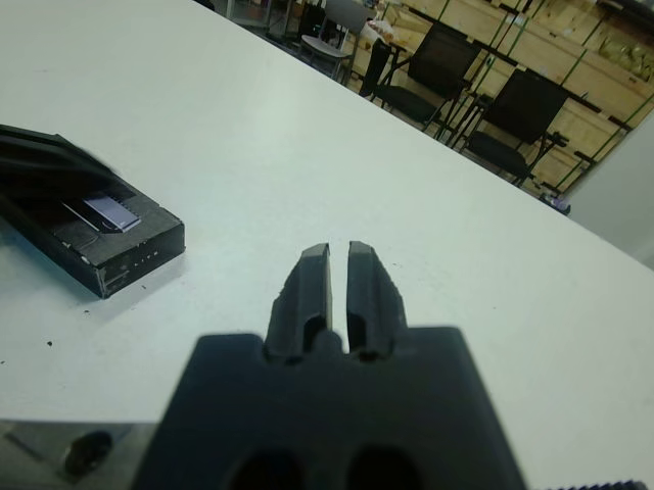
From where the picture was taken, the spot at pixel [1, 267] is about 151 mm away.
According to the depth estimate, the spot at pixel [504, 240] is 385 mm from the camera.
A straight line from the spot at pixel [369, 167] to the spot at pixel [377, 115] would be 212 mm long.
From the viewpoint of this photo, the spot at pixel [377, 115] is 545 mm away.
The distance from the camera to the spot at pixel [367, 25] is 2165 mm.
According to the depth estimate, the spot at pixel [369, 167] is 391 mm from the camera.
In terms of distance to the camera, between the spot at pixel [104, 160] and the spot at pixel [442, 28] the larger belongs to the spot at pixel [442, 28].
